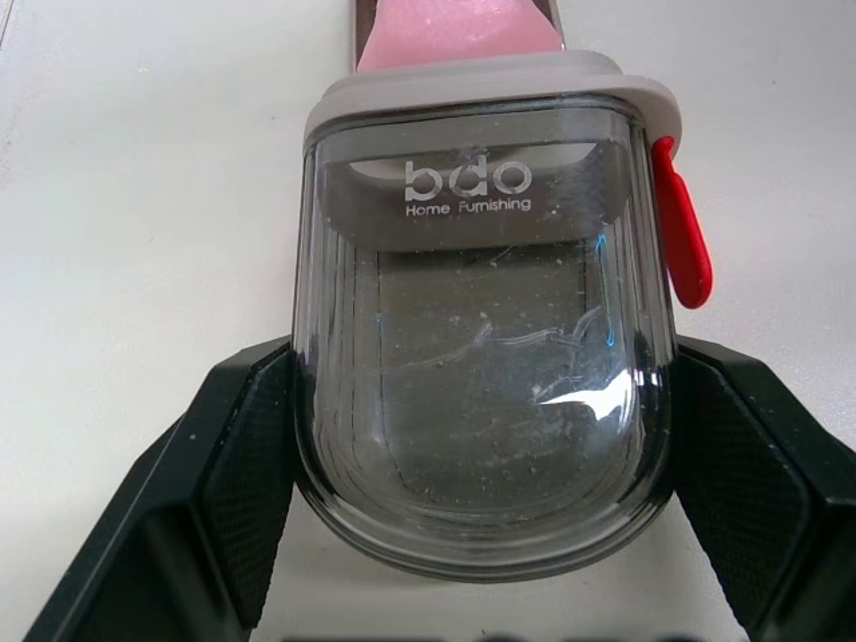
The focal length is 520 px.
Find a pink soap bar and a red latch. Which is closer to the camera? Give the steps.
Pink soap bar: at (415, 32), depth ≈ 11.1 cm
Red latch: at (688, 260), depth ≈ 8.9 cm
Compare the depths: 8.9 < 11.1
Closer to the camera: red latch
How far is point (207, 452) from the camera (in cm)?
6.1
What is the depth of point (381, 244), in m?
0.087
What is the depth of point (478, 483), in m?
0.078
